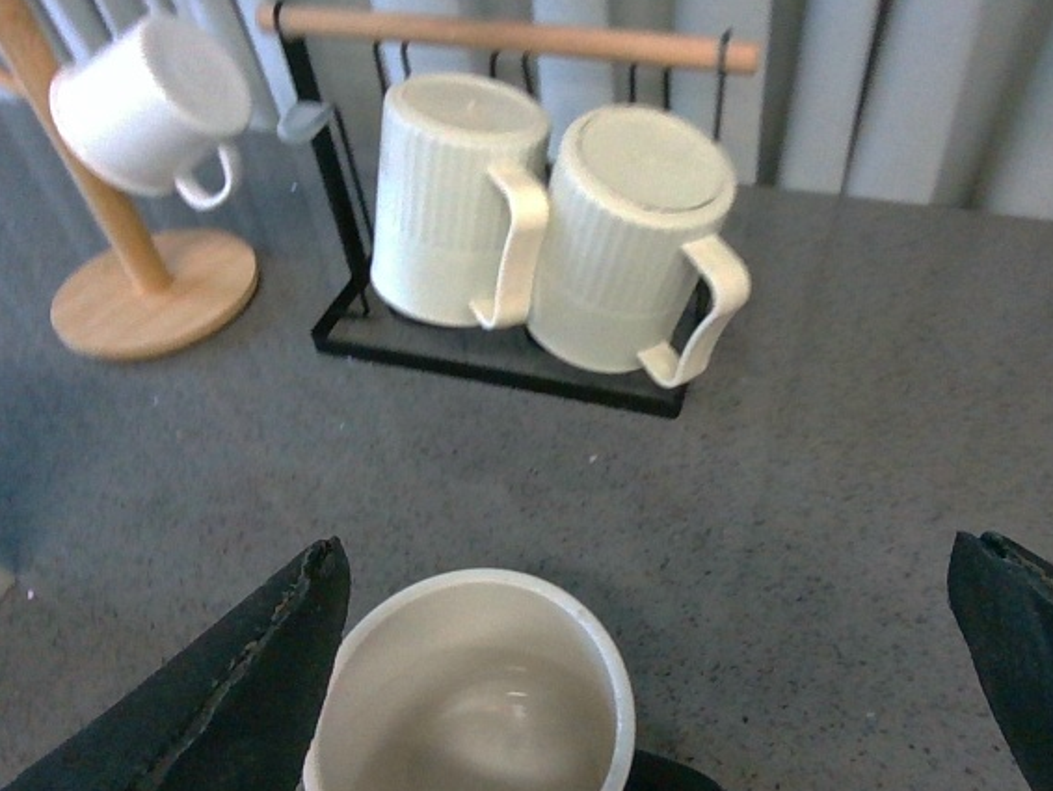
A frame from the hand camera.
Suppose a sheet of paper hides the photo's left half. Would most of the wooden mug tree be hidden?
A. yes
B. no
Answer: A
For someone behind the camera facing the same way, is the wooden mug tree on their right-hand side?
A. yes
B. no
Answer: B
